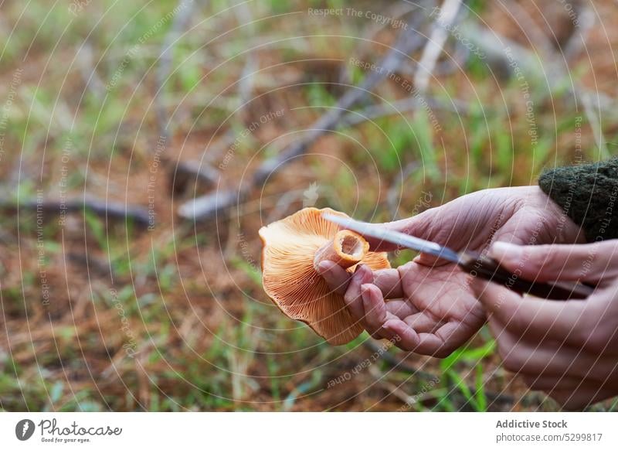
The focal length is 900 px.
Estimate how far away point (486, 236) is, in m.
0.620
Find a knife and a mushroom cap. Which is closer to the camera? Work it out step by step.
Knife: pixel (468, 261), depth ≈ 53.2 cm
Mushroom cap: pixel (303, 274), depth ≈ 59.8 cm
Compare the depths: 53.2 < 59.8
Closer to the camera: knife
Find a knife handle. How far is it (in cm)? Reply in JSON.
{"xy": [517, 282], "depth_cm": 54.5}
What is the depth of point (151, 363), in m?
0.739
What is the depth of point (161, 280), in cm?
81.4
